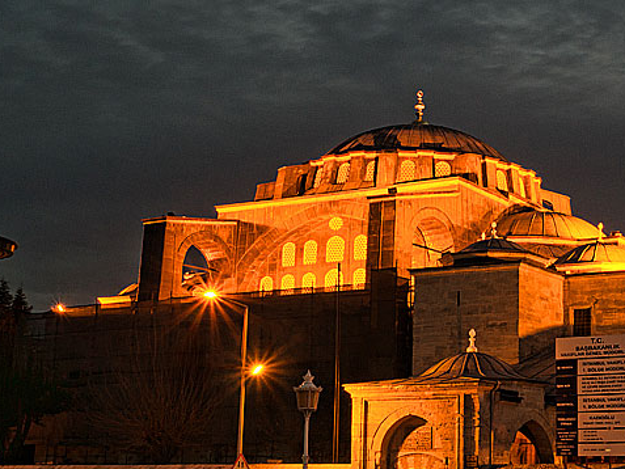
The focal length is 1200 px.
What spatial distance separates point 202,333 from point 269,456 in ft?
25.8

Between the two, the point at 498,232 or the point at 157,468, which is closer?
the point at 157,468

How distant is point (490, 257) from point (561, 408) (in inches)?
880

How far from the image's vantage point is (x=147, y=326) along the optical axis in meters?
59.4

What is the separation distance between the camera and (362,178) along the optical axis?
229ft

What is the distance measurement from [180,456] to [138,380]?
16.4ft

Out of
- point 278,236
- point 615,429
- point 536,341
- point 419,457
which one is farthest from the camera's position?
point 278,236

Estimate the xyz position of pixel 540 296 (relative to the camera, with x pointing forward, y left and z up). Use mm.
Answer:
(47560, -9092, -2482)

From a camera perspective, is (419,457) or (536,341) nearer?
(419,457)

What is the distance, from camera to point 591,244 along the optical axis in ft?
169

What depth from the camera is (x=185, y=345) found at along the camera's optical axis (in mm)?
57408

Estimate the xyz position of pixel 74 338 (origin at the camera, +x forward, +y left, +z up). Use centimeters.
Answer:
(6159, 1212, -532)

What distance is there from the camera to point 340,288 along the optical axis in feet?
186

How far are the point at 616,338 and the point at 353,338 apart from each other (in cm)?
2815

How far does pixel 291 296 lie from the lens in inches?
2206

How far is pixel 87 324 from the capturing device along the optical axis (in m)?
61.7

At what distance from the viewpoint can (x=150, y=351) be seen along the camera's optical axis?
58658mm

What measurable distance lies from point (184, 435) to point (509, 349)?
16.0 metres

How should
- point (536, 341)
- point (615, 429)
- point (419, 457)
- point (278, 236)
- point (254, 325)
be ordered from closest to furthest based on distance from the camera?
point (615, 429), point (419, 457), point (536, 341), point (254, 325), point (278, 236)

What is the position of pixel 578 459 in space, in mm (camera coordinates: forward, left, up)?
(31768, -7119, -6015)

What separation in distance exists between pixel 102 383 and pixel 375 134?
2468cm

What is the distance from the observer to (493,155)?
75095mm
